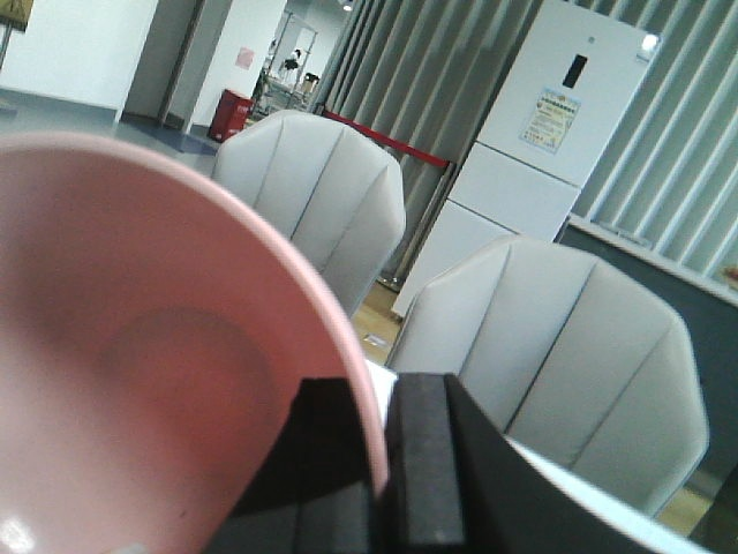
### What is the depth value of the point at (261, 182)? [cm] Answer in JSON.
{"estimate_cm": 141.7}

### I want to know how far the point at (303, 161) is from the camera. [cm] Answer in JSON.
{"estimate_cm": 145.2}

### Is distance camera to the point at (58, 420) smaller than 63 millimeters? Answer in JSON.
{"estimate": false}

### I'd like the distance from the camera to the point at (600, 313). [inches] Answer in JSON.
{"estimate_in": 38.0}

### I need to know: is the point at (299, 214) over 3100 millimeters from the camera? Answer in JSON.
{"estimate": false}

